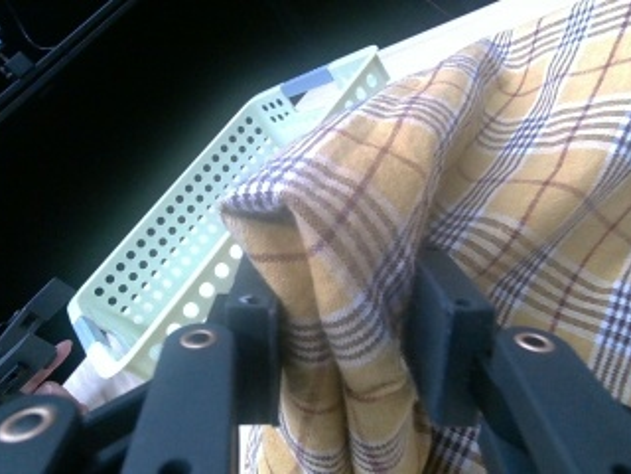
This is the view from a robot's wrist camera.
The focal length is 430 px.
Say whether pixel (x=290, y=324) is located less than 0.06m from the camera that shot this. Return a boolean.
False
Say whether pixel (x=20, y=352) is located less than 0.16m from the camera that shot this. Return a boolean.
False
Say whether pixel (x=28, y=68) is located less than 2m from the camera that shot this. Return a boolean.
True
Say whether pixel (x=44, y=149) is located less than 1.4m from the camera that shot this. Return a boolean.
True
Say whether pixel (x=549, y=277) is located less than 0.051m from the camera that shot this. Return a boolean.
False
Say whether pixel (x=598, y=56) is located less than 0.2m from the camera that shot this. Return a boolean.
True
